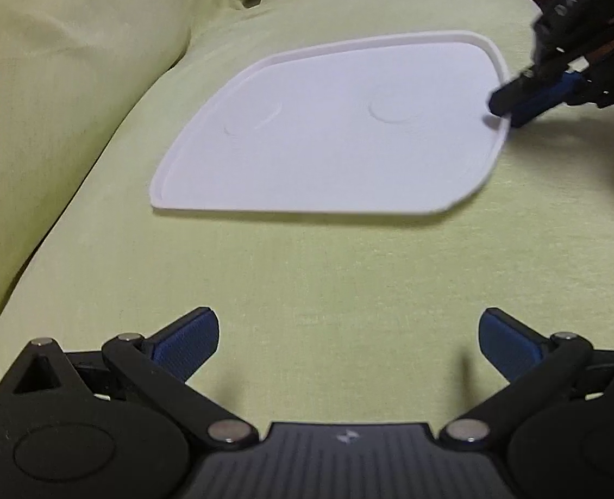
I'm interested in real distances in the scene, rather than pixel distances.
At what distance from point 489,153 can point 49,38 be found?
1.947 feet

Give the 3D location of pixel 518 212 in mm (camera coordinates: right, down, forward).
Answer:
(118, -19, 203)

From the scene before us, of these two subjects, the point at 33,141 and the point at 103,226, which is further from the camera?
the point at 33,141

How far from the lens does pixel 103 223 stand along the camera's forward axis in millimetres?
343

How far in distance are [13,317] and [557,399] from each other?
413mm

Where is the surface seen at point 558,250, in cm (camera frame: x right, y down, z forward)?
(12.9, 0.2, 18.0)

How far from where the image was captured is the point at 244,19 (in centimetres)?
65.0

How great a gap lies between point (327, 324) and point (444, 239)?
0.077 metres

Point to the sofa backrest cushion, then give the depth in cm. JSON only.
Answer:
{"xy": [50, 25], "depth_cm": 44.3}

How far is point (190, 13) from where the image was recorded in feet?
2.378

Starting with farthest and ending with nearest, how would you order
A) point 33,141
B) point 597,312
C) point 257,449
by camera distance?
point 33,141 → point 597,312 → point 257,449

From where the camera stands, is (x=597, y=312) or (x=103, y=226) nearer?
(x=597, y=312)

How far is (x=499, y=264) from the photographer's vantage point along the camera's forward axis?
18.8 cm

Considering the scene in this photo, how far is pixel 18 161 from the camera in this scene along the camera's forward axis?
1.382ft

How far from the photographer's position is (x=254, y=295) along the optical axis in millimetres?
230

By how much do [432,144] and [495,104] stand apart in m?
0.053

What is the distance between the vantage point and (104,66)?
0.540 metres

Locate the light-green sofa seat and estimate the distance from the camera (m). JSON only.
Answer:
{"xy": [349, 264], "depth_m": 0.221}

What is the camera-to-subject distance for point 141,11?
0.611 m
